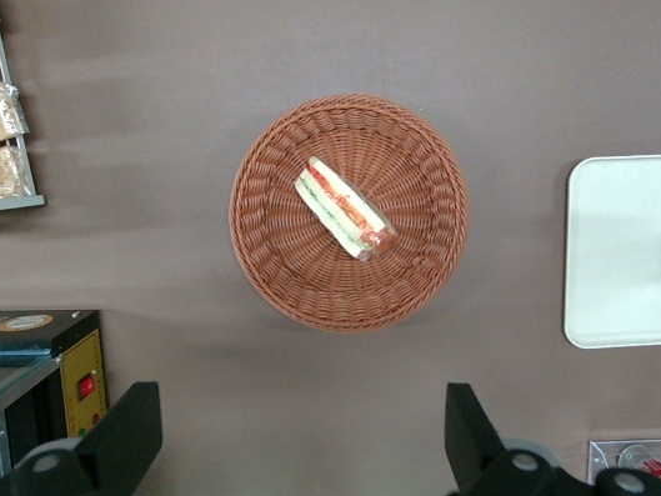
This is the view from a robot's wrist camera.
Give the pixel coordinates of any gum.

no gum in this image

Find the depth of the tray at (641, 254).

62.8cm

